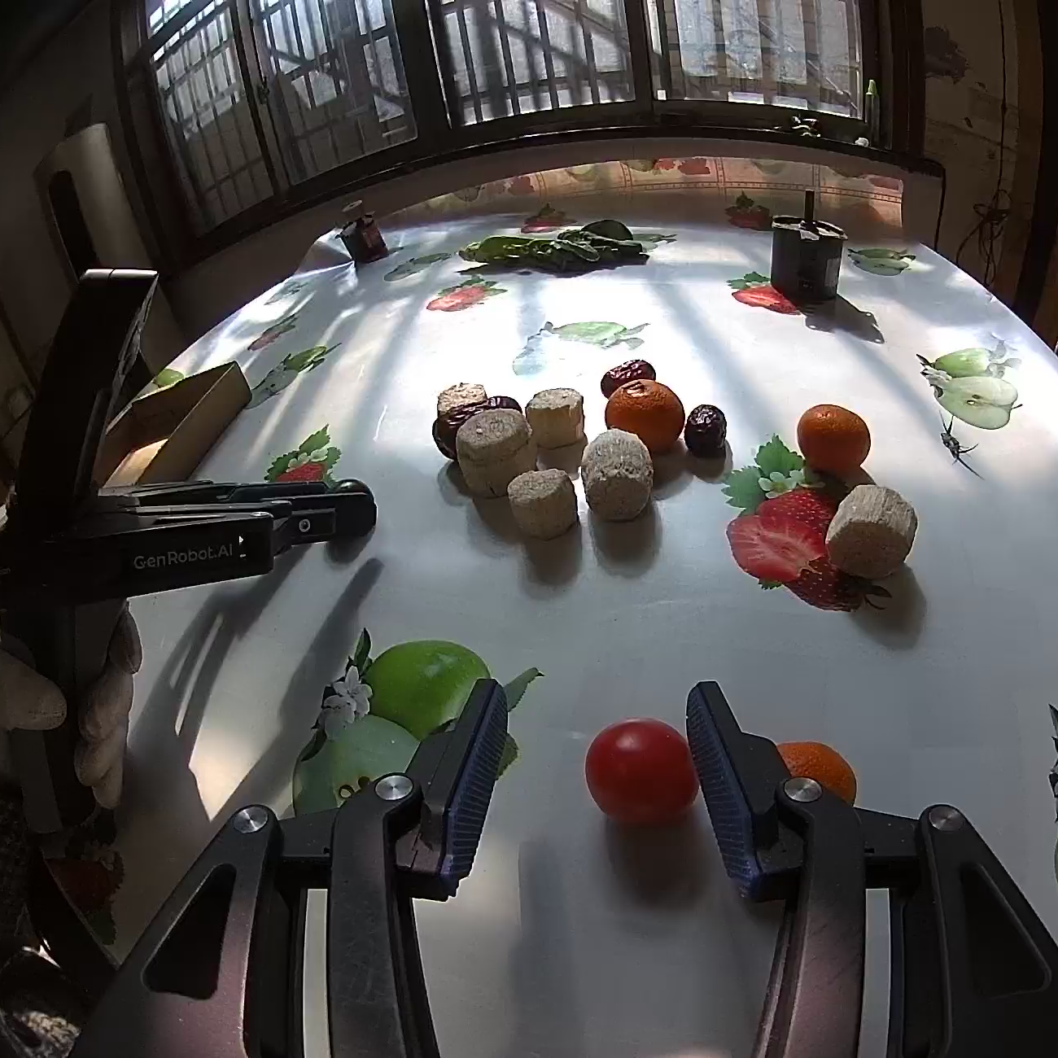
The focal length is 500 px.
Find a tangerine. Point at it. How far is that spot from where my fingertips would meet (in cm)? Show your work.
Where the fingertips would meet: at (597, 699), depth ≈ 12.9 cm
Tangerine: at (648, 409), depth ≈ 20.4 cm
Ahead = object depth - fingertip depth = 20.4 - 12.9 = 7.5 cm
Right of the fingertips ≈ 2.2 cm
Down from the fingertips ≈ -10.1 cm
Total distance = √(ahead² + right² + down²) = √(7.5² + 2.2² + (-10.1)²) = 12.8 cm
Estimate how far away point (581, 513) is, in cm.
20.3
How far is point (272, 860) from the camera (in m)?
0.06
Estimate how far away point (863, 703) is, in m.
0.14
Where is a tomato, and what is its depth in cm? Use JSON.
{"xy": [643, 780], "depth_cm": 10.7}
